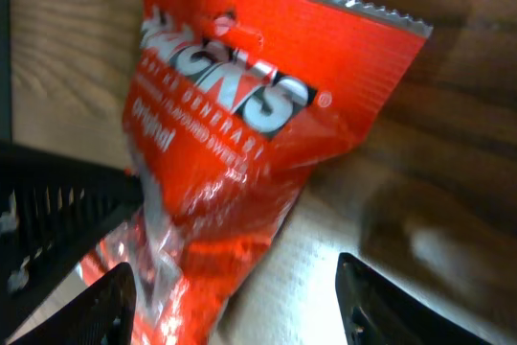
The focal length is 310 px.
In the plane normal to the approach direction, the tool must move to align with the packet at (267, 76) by 1.2 cm right and 5.9 cm up.
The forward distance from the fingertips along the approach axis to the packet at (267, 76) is 2.2 cm.
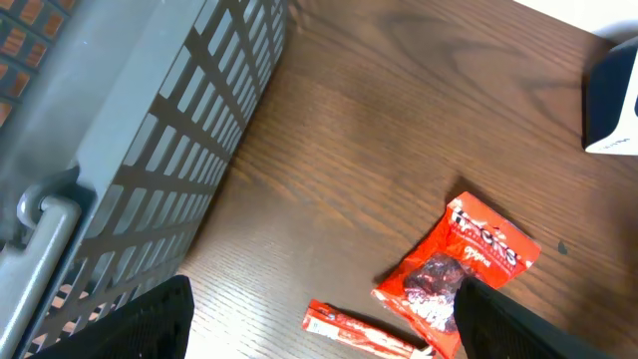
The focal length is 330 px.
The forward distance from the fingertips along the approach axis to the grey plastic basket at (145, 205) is 8.6 cm.
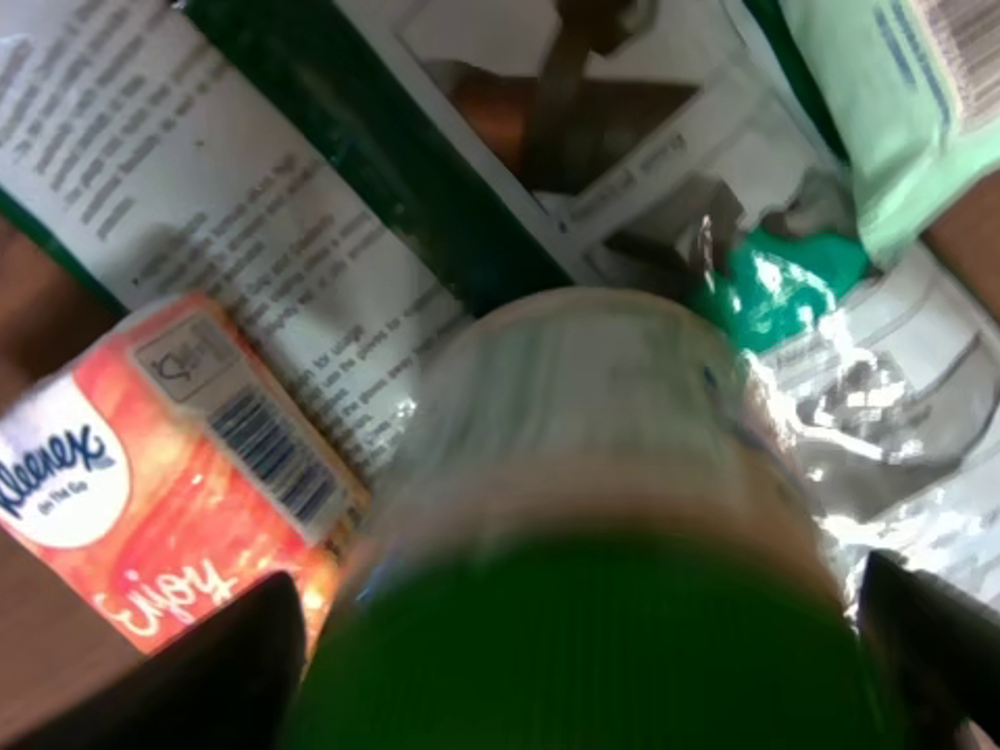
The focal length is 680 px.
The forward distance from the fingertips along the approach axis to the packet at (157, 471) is 2.2 cm.
